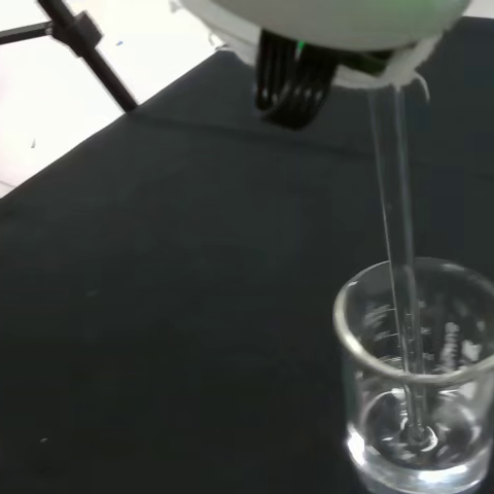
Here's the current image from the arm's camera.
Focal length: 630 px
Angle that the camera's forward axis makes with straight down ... 52°
